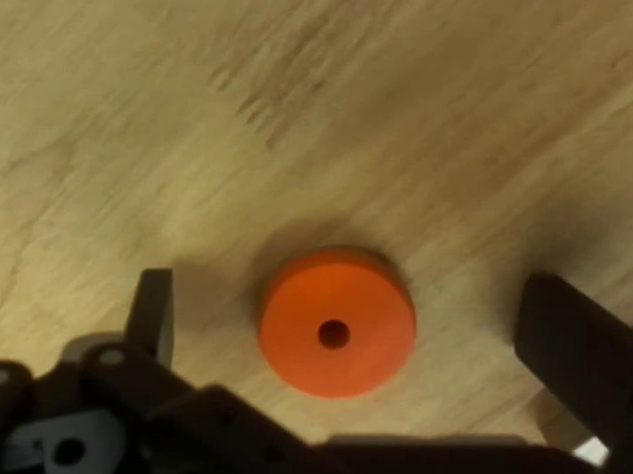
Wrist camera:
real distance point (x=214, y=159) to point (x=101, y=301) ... 4.8 centimeters
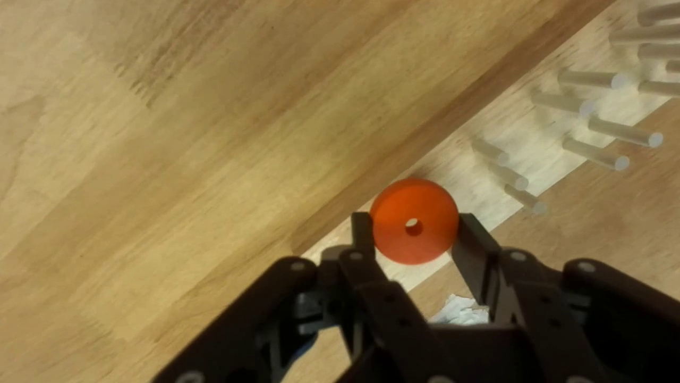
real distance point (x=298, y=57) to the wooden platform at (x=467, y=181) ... 10.0 centimeters
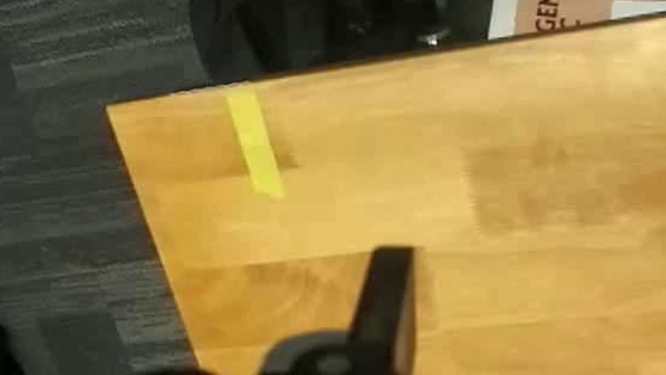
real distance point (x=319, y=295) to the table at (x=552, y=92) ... 26.8 centimeters
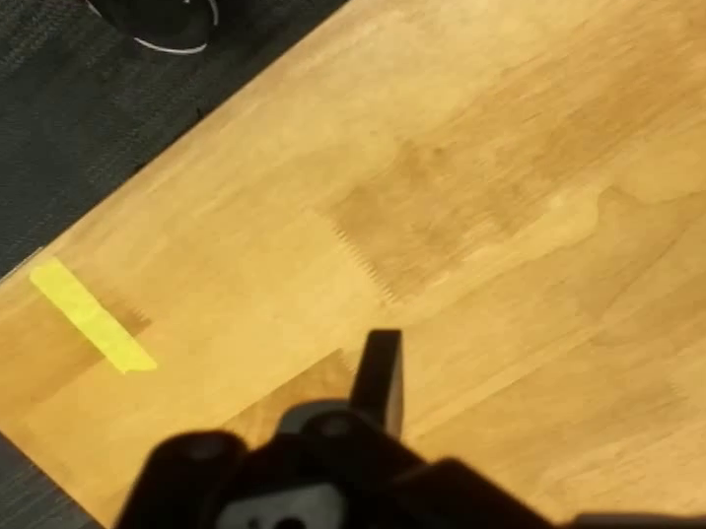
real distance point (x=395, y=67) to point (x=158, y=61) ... 99.0 centimeters
